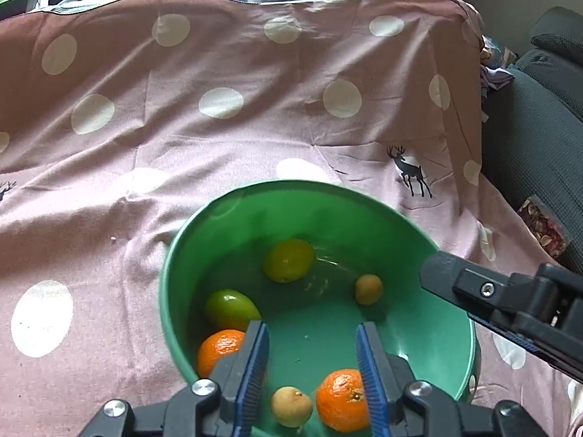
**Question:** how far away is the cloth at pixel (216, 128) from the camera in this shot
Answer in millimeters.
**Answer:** approx. 380 mm

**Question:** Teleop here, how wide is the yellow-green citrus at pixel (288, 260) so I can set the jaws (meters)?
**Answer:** approx. 0.05 m

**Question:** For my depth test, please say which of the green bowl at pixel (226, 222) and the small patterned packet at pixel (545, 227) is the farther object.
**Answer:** the small patterned packet

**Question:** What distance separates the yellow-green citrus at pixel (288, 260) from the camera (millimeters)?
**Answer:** approx. 247 mm

